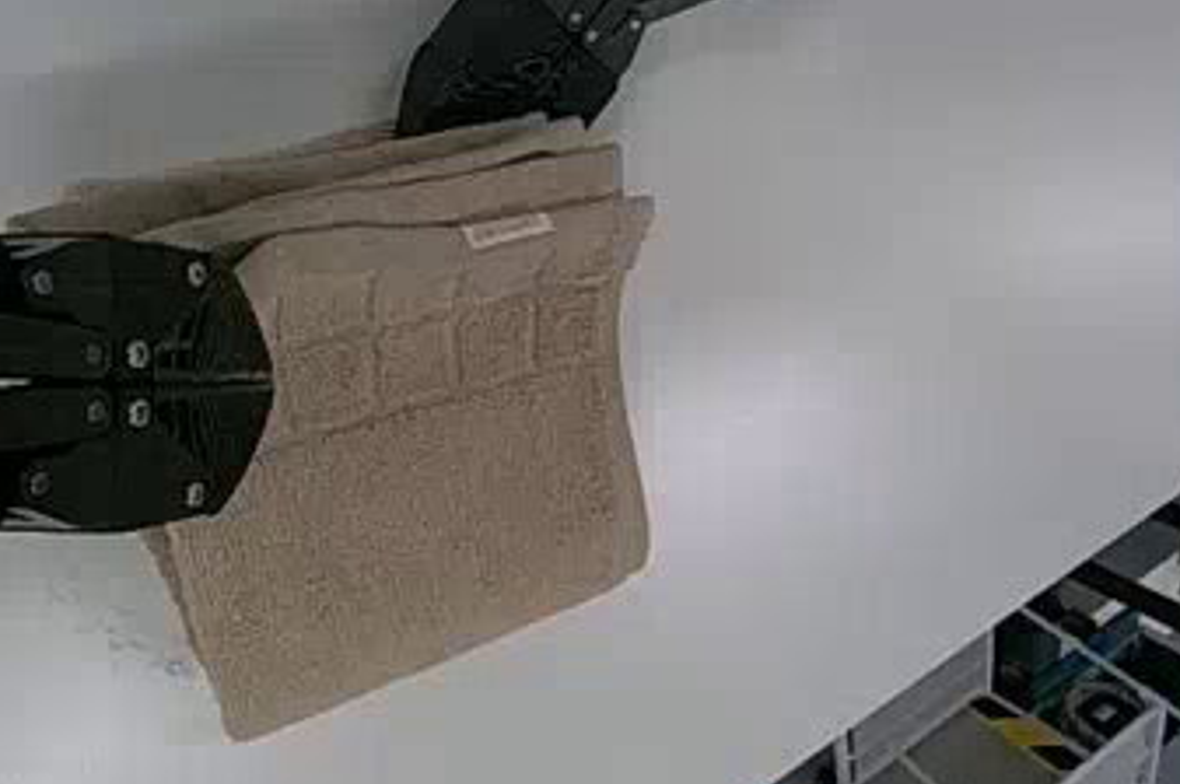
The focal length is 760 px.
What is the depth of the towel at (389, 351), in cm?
27.1
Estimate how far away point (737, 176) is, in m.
0.328
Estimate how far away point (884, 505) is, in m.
0.443
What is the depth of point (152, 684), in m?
0.285
